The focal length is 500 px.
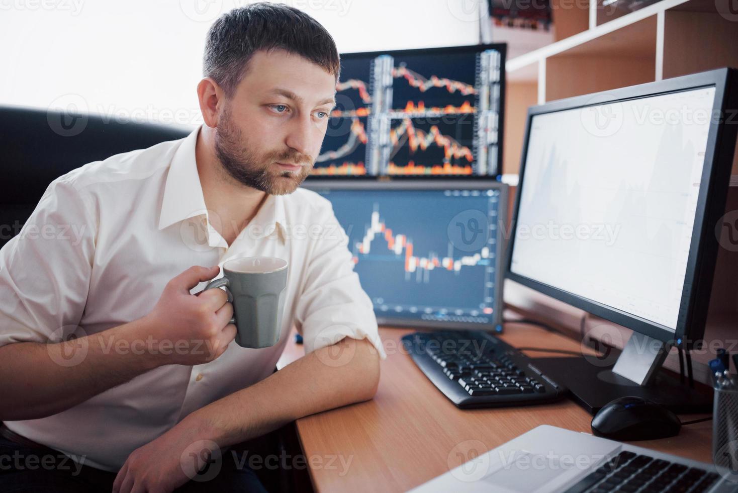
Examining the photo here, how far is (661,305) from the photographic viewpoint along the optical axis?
0.72m

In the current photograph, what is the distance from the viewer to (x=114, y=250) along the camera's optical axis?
830 mm

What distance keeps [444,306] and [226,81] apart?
69 centimetres

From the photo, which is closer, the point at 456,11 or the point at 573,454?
the point at 573,454

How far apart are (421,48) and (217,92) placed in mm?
606

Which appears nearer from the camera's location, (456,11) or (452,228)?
(452,228)

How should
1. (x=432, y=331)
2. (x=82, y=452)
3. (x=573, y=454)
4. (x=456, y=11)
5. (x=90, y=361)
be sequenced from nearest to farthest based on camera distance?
(x=573, y=454) → (x=90, y=361) → (x=82, y=452) → (x=432, y=331) → (x=456, y=11)

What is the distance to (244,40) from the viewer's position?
2.79 feet

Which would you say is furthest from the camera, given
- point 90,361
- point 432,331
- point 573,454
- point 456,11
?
point 456,11

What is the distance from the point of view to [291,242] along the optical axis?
0.99 m

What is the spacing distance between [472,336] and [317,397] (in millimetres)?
447

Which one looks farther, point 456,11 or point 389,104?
point 456,11

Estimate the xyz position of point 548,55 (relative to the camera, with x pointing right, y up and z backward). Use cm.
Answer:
(45, 48, -125)

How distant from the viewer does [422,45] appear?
176 cm

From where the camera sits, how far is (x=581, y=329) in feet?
3.84

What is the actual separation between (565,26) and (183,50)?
1.18m

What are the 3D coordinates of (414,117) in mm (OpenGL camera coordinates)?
(120, 337, -1304)

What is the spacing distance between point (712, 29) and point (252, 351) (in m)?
1.04

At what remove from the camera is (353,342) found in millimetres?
864

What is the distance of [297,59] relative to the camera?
2.76 feet

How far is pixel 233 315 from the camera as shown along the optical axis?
2.33 feet

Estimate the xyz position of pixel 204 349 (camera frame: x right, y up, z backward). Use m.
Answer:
(-0.23, -0.14, -0.70)

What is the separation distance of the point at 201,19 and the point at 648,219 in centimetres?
149
